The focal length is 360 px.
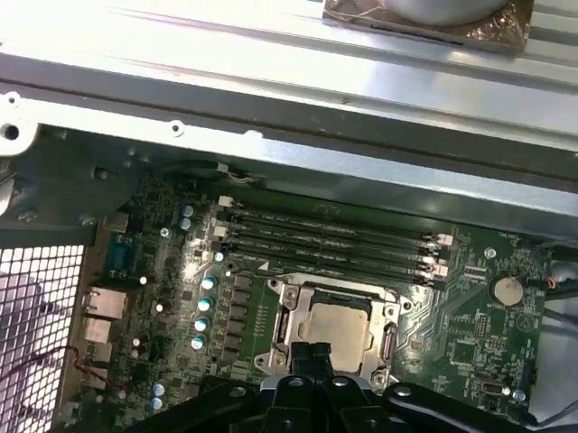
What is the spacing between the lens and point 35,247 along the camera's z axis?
0.174 metres

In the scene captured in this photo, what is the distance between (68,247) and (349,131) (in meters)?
0.177

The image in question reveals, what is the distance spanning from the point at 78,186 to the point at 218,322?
13.4 cm

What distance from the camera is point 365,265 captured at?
24.9cm

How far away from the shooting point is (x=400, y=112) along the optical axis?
283 millimetres

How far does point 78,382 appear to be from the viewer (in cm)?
23.0

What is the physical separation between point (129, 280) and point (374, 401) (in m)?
0.194

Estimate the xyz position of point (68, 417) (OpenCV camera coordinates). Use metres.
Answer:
(-0.137, 0.123, 0.222)

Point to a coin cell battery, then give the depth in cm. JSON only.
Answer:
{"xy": [505, 289], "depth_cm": 24.4}

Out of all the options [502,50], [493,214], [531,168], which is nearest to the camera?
[531,168]

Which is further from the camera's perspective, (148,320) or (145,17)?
(145,17)

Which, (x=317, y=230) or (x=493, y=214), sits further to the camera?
(x=317, y=230)

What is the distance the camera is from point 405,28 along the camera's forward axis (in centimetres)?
27.5

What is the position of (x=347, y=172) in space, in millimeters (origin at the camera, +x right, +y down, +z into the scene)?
(17, -14, 104)

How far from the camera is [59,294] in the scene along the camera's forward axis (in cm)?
19.9

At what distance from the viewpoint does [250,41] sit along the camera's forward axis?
283mm

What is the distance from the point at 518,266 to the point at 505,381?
0.081 meters

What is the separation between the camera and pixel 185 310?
0.821ft

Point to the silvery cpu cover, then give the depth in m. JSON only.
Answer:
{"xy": [329, 290], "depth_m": 0.247}
